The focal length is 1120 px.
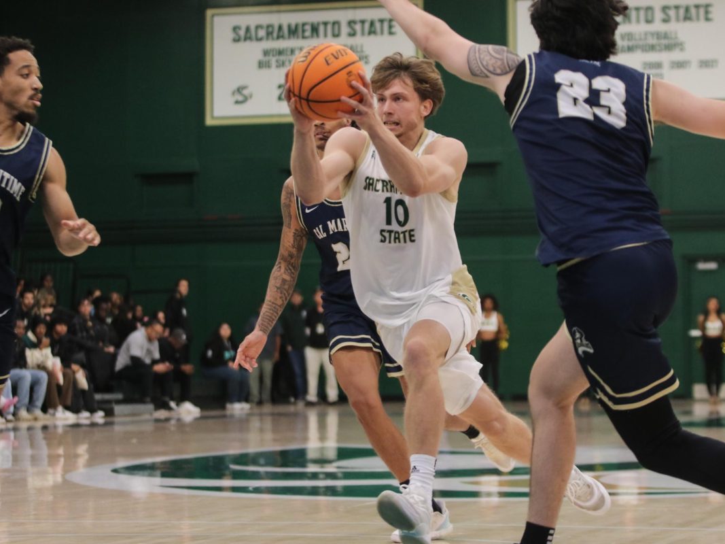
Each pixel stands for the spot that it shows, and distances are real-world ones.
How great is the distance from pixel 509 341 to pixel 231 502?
15.5 meters

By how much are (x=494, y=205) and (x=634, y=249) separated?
18455 millimetres

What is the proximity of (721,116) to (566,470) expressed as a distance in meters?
1.29

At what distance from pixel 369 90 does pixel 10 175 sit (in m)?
1.81

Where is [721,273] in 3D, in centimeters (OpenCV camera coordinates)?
(683, 3, 2125)

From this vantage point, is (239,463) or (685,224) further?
(685,224)

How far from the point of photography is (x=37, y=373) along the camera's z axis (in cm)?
1520

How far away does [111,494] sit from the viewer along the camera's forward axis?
7.10m

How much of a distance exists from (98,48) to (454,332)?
19910 millimetres

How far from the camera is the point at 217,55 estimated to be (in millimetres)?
22550

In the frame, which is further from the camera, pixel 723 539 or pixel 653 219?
pixel 723 539

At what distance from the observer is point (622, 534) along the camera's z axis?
5.24 m

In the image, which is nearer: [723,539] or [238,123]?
[723,539]

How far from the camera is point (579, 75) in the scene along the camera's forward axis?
143 inches

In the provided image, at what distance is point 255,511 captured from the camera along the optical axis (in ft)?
20.2

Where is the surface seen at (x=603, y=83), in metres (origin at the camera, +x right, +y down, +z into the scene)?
(0.78, -0.61, 3.62)

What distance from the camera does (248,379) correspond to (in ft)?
66.4

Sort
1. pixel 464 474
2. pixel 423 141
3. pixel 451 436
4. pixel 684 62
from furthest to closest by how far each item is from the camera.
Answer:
1. pixel 684 62
2. pixel 451 436
3. pixel 464 474
4. pixel 423 141

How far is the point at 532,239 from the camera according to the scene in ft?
71.0

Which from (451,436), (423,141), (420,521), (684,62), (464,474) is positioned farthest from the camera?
(684,62)

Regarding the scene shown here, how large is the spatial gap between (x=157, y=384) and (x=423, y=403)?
14544 mm

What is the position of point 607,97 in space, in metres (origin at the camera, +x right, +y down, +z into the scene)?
(0.79, -0.56, 3.61)

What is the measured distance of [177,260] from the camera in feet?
74.8
